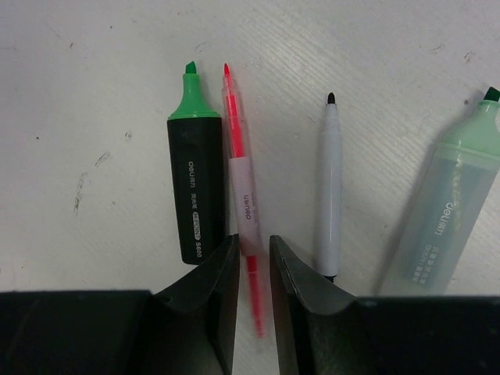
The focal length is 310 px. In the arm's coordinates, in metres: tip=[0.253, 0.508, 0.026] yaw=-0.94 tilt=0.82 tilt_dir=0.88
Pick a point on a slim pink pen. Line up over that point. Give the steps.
Slim pink pen: at (244, 194)
Spot straight below the gripper: (254, 228)
Error right in the image: about -0.005 m
Error up in the image: about 0.016 m
Image right, in the arm's axes = (cos(yaw), sin(yaw)) = (cos(-0.94), sin(-0.94)) = (0.590, -0.808)
Image up, in the arm's axes = (-sin(yaw), cos(yaw)) = (0.808, 0.590)
Move = error right * image right + error up * image up = -0.005 * (0.590, -0.808) + 0.016 * (0.808, 0.590) = (0.010, 0.013) m
Target = tip + move = (0.253, 0.508) + (0.010, 0.013) = (0.263, 0.521) m
Length of the move = sqrt(0.010^2 + 0.013^2) = 0.016 m
Lined up to begin with (within 0.02 m)? 0.016 < 0.02, so yes
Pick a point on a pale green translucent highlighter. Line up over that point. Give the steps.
Pale green translucent highlighter: at (441, 223)
Spot straight below the gripper: (254, 228)
Error right in the image: about 0.080 m
Error up in the image: about 0.008 m
Image right, in the arm's axes = (cos(yaw), sin(yaw)) = (cos(-0.94), sin(-0.94)) = (0.590, -0.808)
Image up, in the arm's axes = (-sin(yaw), cos(yaw)) = (0.808, 0.590)
Move = error right * image right + error up * image up = 0.080 * (0.590, -0.808) + 0.008 * (0.808, 0.590) = (0.054, -0.060) m
Target = tip + move = (0.253, 0.508) + (0.054, -0.060) = (0.307, 0.448) m
Length of the move = sqrt(0.054^2 + (-0.060)^2) = 0.081 m
Lined up to begin with (within 0.02 m)? 0.081 >= 0.02, so no
